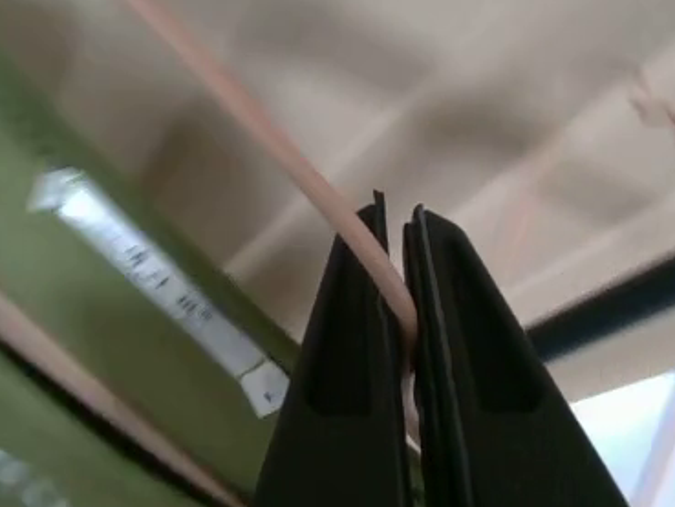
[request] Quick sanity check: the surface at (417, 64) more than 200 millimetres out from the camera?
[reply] yes
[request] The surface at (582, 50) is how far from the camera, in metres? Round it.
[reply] 0.38 metres
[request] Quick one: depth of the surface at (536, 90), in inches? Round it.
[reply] 17 inches
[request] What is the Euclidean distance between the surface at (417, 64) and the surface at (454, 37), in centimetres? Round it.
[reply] 3 centimetres
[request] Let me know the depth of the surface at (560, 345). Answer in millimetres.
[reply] 264 millimetres
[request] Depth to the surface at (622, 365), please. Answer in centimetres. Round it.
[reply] 89 centimetres
